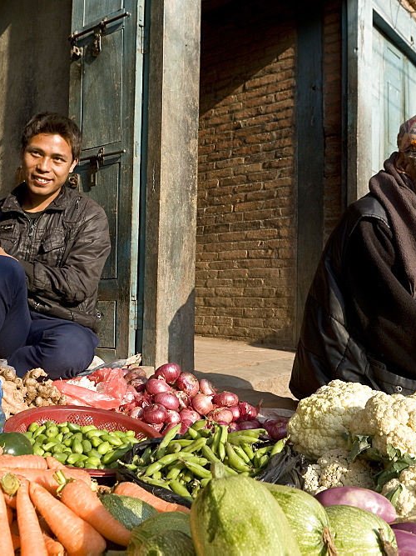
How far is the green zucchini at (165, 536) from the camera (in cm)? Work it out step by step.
Opposite edges: (126, 551), (195, 551)
Actual size: about 16.7 cm
Apparent size = 195 - 126 = 69 px
Focal length: about 550 px
Distance from the camera = focal length * actual size / apparent size = 550 * 16.7 / 69 = 133.1 cm
